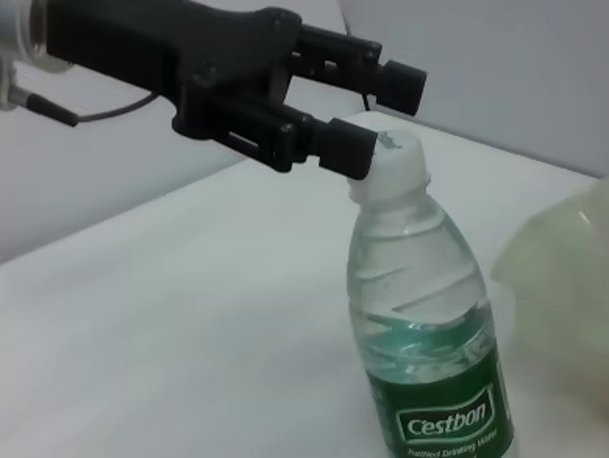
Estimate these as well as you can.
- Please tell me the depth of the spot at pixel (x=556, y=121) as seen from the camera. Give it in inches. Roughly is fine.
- 28 in
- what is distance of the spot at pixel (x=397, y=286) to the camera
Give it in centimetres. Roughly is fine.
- 38 cm
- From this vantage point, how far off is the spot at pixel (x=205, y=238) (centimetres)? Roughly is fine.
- 79 cm
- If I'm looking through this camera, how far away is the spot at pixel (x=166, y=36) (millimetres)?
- 384 mm
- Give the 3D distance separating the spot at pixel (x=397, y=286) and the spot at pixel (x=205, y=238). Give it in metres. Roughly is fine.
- 0.42 m
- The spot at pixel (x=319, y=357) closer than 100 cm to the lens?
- yes
